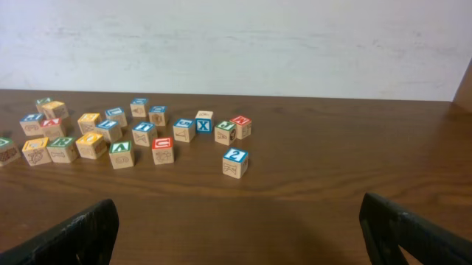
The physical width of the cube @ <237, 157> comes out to 3.7cm.
